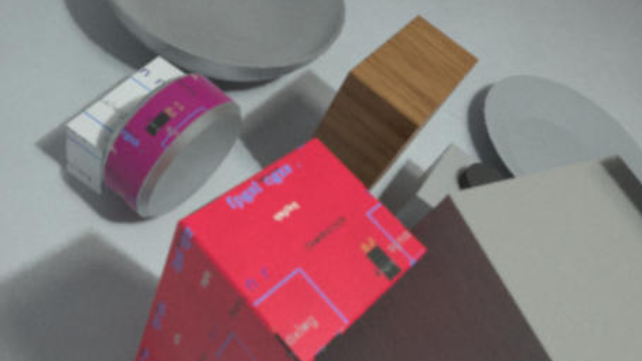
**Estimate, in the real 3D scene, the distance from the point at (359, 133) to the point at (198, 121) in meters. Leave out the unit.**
0.09

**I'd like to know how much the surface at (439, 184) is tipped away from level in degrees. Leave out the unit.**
0

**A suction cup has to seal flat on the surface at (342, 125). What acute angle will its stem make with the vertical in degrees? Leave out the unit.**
90

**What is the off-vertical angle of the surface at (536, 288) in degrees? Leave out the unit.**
90

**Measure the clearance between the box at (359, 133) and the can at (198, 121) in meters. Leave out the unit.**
0.04

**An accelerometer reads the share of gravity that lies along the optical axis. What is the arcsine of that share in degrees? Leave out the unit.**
49

